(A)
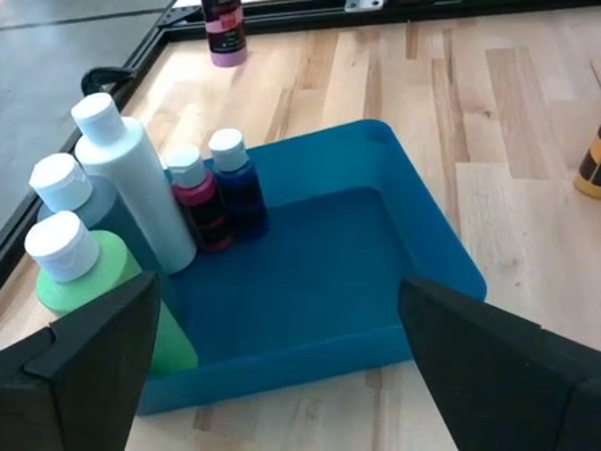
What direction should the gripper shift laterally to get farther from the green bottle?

right

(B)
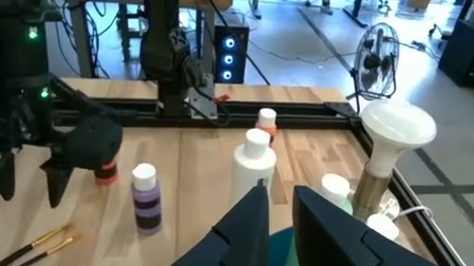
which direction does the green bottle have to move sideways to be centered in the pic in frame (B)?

left

